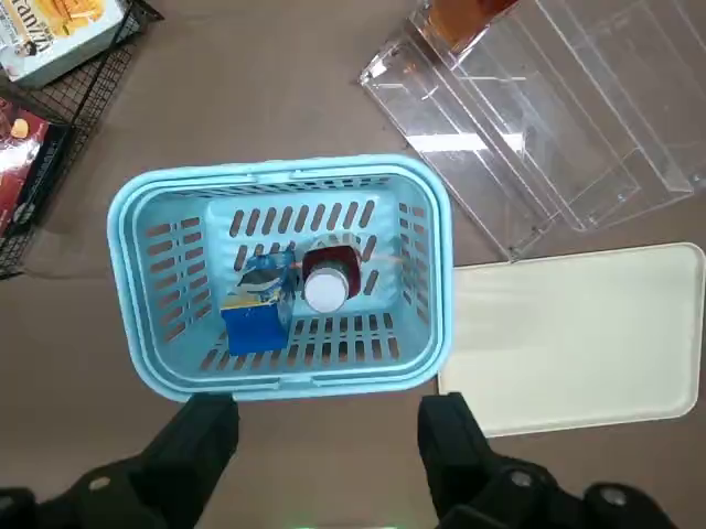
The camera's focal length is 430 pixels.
### Depth estimate for the Oriental Leaf bottle at pixel column 327, row 281, please. [cm]
38.1 centimetres

### Please report the distance between the lens and the spot at column 545, row 311. [cm]
59.9 centimetres

### Please tell me the depth of the cream tray at pixel column 574, row 331 as seen from the camera. [cm]
60.5 centimetres

### Depth to the light blue shopping basket at pixel column 277, row 177, please. [cm]
39.6 centimetres

### How far into the scene is the spot at column 53, row 328, counting from the camera in cm?
60.4 centimetres

